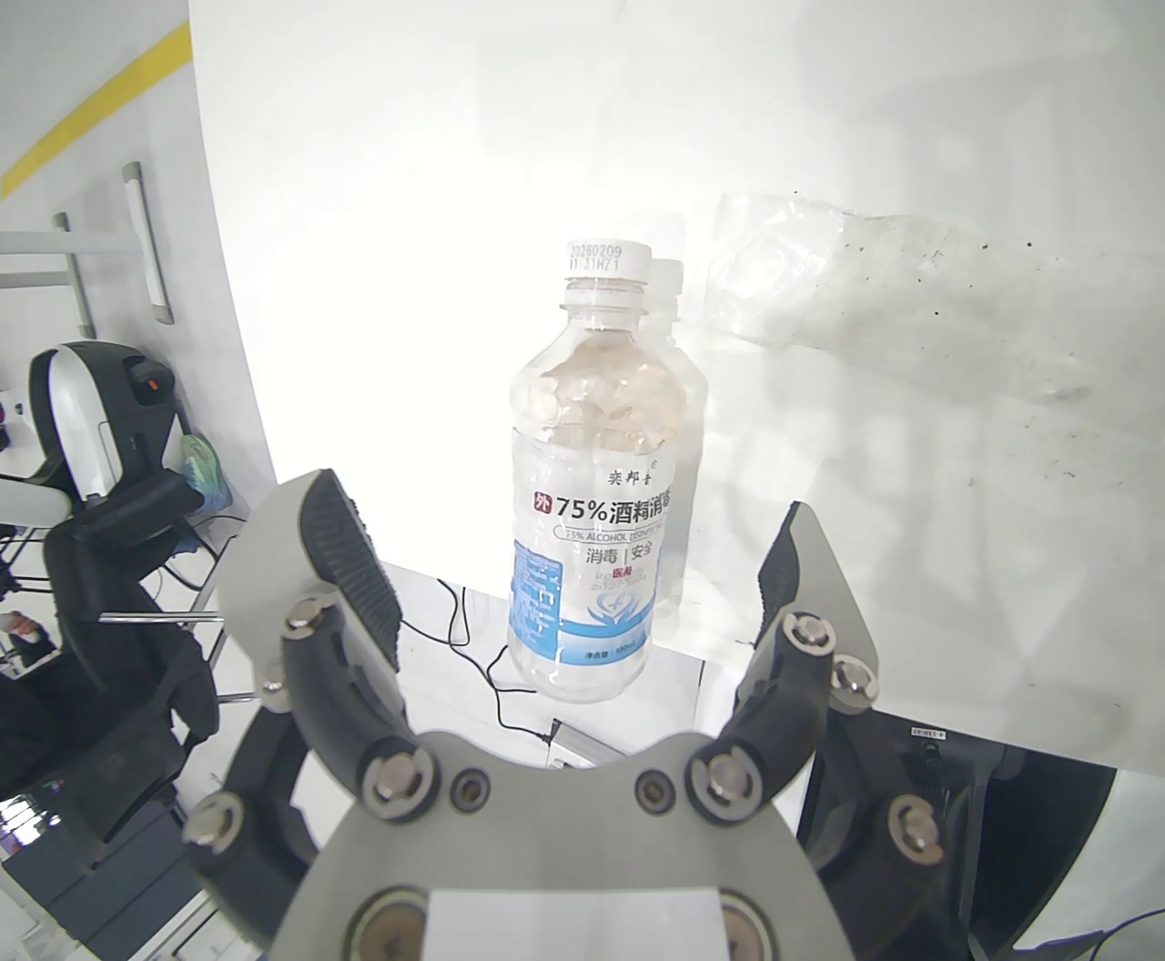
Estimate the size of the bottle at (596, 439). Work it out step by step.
True span: about 17.5 cm
Edges: (594, 701), (599, 240)
Span in the image = sqrt((599 - 594)^2 + (701 - 240)^2) = 461 px
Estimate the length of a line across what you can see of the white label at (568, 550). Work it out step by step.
True span: about 5.5 cm
Edges: (515, 545), (657, 560)
Span in the image = sqrt((657 - 515)^2 + (560 - 545)^2) = 143 px
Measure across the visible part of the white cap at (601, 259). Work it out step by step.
True span: about 2.8 cm
Edges: (568, 258), (651, 262)
Span in the image = sqrt((651 - 568)^2 + (262 - 258)^2) = 83 px
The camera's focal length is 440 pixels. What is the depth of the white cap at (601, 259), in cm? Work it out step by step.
Depth = focal length * true span / span in the image = 440 * 2.8 / 83 = 14.8 cm
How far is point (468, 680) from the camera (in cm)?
129.1
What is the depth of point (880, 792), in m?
0.070
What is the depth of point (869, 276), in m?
0.142
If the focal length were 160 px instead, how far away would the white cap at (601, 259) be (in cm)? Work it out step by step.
Depth = focal length * true span / span in the image = 160 * 2.8 / 83 = 5.4 cm
